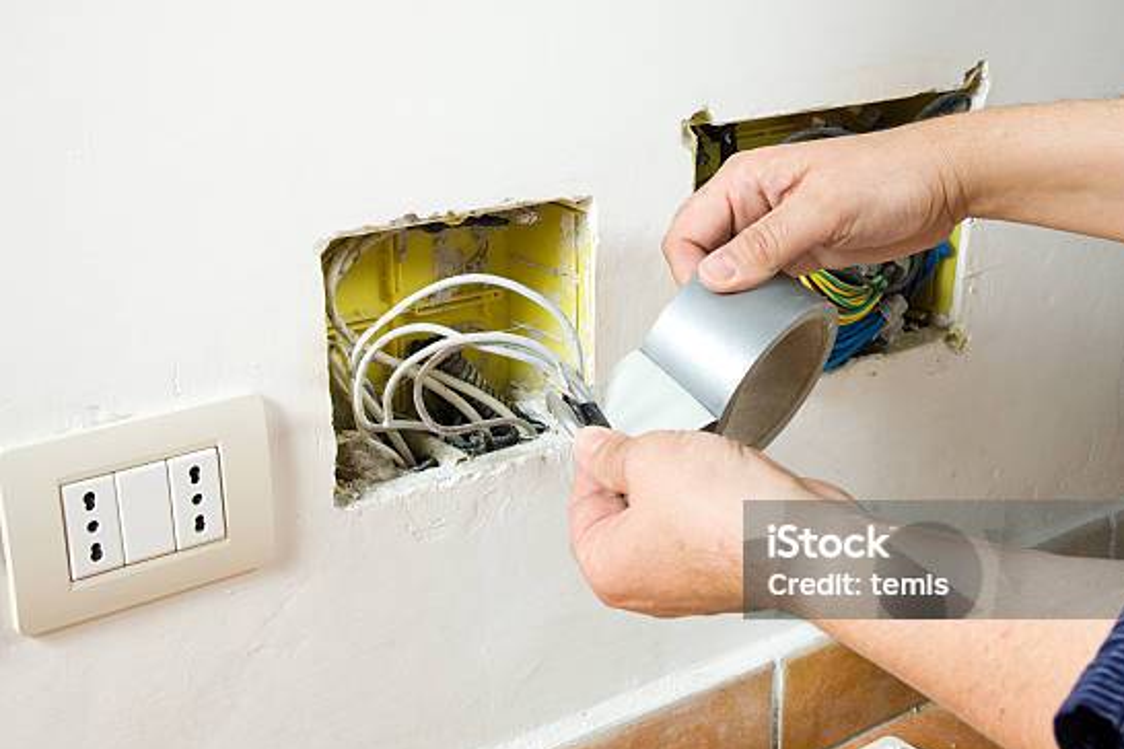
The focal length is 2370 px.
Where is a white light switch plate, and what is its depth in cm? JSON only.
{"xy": [145, 511], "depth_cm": 108.7}
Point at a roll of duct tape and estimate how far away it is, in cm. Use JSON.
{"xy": [725, 363], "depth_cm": 106.4}
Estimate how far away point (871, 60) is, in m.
1.291
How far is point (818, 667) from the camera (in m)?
1.417
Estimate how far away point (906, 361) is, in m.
1.395
